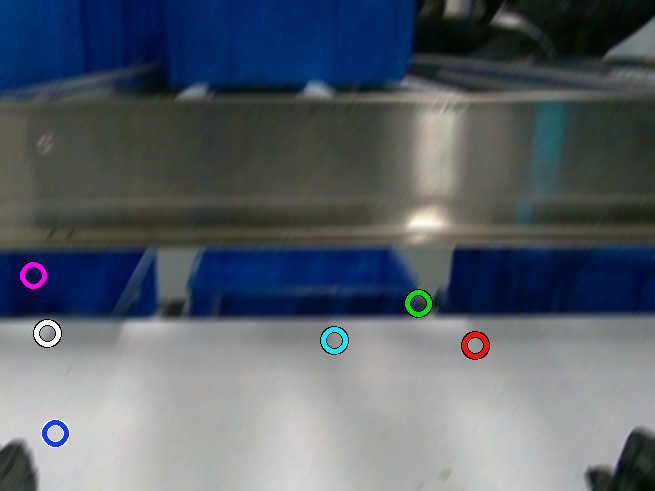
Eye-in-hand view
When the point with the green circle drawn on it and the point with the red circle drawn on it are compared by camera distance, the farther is the point with the green circle drawn on it.
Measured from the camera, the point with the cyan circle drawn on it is 0.524 m away.
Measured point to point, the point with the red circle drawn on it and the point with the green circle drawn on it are 0.682 m apart.
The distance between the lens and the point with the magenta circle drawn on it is 1.462 m.
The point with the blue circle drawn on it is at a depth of 0.415 m.
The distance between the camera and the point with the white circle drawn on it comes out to 0.511 m.
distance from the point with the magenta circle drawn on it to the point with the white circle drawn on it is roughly 1.040 m
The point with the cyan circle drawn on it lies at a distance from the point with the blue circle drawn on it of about 0.210 m.
